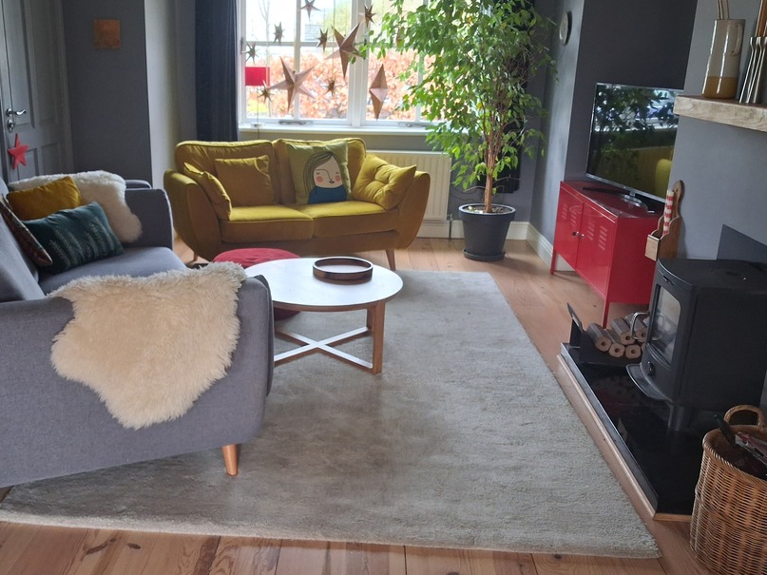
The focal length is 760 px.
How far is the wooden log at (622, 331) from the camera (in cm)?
352.4
